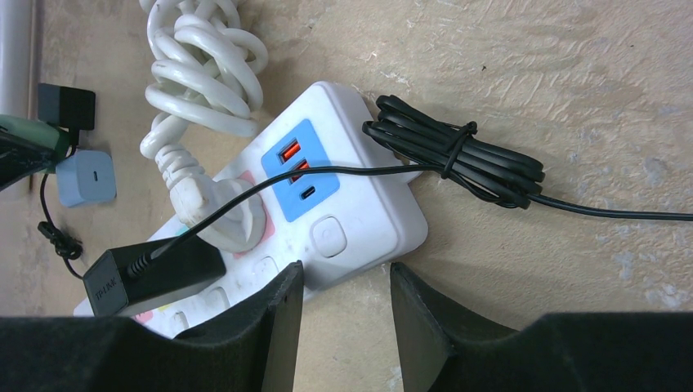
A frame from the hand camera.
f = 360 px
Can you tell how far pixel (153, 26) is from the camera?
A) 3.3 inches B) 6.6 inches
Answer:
B
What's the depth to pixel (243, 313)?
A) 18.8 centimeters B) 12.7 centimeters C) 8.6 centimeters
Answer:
C
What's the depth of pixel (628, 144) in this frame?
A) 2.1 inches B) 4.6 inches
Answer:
B
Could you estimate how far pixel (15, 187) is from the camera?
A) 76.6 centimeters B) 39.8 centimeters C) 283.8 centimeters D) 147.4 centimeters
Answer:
B
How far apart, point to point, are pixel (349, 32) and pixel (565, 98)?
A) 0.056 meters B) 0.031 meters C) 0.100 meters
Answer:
C
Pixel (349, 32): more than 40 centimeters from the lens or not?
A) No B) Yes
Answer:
A
